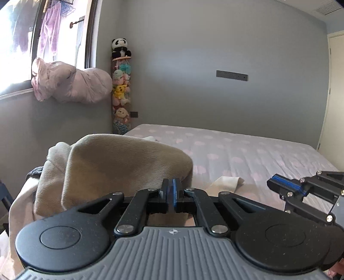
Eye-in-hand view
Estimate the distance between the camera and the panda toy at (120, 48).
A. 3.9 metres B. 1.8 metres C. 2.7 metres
B

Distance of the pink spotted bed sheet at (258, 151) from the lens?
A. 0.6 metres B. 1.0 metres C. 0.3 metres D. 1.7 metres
B

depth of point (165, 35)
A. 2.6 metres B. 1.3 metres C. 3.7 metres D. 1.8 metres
D

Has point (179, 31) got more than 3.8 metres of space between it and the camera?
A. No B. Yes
A

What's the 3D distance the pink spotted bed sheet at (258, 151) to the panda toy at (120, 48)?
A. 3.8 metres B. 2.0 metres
B

